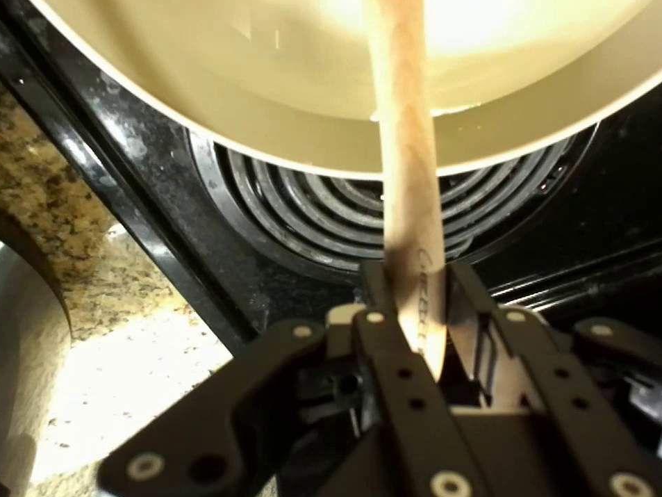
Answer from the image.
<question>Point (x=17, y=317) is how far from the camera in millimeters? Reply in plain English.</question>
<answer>Around 291 millimetres.</answer>
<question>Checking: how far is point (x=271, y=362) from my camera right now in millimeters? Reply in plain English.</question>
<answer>Roughly 108 millimetres from the viewpoint.</answer>
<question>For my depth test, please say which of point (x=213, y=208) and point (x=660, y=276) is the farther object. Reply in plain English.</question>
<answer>Point (x=660, y=276), by depth.</answer>
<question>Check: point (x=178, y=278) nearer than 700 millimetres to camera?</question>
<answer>Yes.</answer>
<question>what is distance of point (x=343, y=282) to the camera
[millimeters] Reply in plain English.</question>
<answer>I'd say 336 millimetres.</answer>
